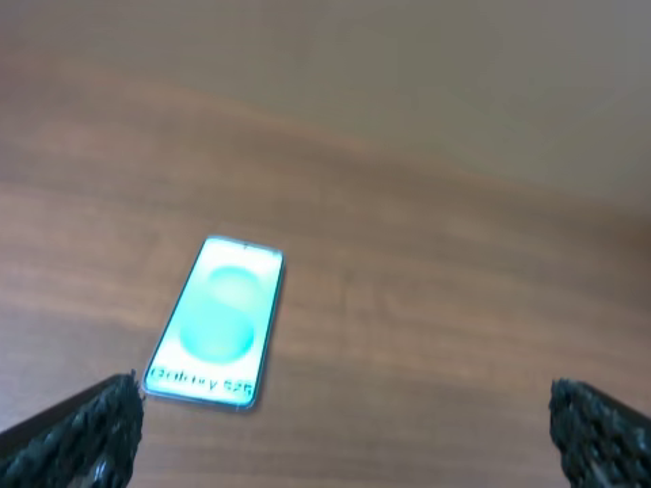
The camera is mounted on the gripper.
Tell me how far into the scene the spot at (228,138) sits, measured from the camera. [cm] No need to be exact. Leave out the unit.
53

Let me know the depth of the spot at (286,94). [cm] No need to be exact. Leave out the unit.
58

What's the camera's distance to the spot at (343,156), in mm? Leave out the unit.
571

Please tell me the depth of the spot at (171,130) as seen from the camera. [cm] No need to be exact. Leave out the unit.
51

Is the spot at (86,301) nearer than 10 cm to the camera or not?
no

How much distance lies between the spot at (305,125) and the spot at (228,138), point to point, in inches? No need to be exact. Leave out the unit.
5

